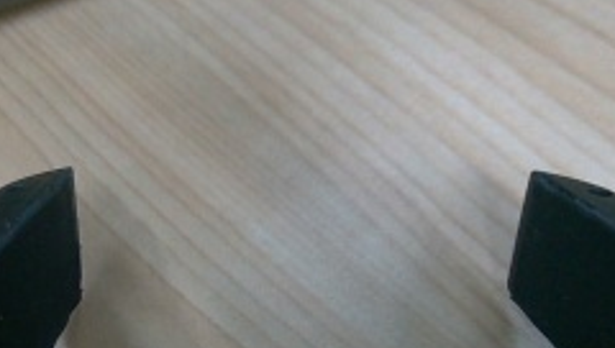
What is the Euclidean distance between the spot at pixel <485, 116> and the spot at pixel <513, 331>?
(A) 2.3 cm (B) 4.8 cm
(B)

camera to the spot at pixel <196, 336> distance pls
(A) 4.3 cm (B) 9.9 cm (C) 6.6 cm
(B)

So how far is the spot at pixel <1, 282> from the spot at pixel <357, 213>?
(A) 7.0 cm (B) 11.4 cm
(A)

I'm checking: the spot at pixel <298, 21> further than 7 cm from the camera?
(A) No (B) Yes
(B)

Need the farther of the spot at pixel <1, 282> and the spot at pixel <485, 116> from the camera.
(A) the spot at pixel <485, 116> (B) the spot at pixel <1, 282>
(A)

